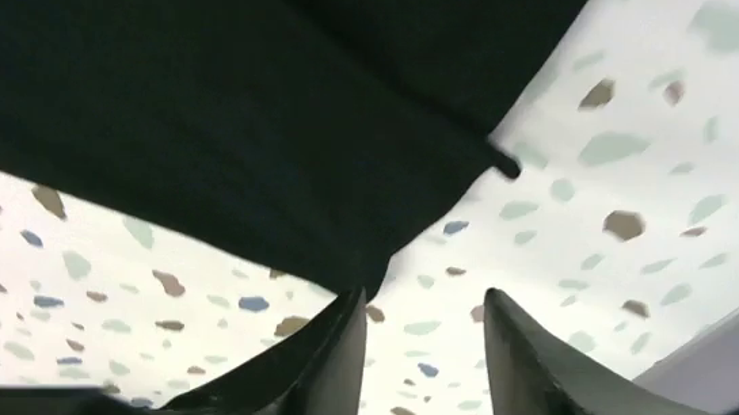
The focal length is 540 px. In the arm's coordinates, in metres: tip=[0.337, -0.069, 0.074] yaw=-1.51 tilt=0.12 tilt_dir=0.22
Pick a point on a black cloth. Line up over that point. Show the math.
Black cloth: pixel (277, 83)
Going straight down, the gripper lands at: (428, 155)
Offset right in the picture ≈ -0.051 m
Offset up in the picture ≈ 0.029 m
Picture right, in the arm's axes = (cos(yaw), sin(yaw)) = (cos(-1.51), sin(-1.51)) = (0.061, -0.998)
Picture up, in the arm's axes = (-sin(yaw), cos(yaw)) = (0.998, 0.061)
Move = offset right · picture right + offset up · picture up = -0.051 · (0.061, -0.998) + 0.029 · (0.998, 0.061) = (0.026, 0.053) m
New position = tip + move = (0.337, -0.069) + (0.026, 0.053) = (0.363, -0.016) m
Length of the move = √(0.026² + 0.053²) = 0.059 m
Lined up already (within 0.02 m)? 0.059 ≥ 0.02, so no
